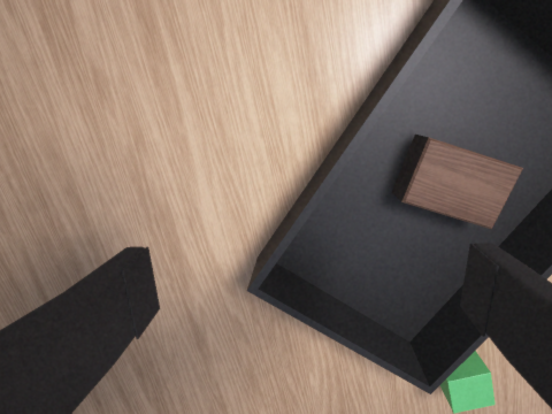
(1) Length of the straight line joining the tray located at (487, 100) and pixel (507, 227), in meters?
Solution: 0.095
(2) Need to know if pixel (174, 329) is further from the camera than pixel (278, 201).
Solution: Yes.
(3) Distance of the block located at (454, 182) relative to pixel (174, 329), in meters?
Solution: 0.247
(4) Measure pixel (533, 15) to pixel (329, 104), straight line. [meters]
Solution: 0.124
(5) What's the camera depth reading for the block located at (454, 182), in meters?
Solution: 0.188
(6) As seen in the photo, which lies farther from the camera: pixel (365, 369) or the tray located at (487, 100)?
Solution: pixel (365, 369)
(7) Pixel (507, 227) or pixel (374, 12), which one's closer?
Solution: pixel (374, 12)
